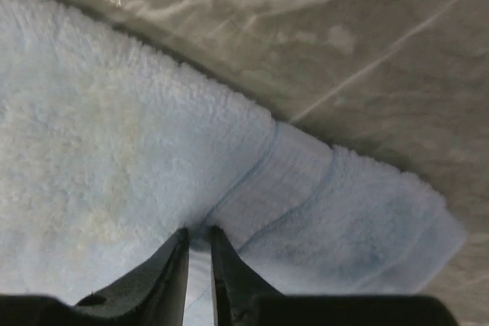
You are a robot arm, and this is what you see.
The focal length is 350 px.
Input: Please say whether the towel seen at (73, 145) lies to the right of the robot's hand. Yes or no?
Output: no
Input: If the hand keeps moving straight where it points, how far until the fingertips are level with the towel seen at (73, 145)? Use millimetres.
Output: about 9mm
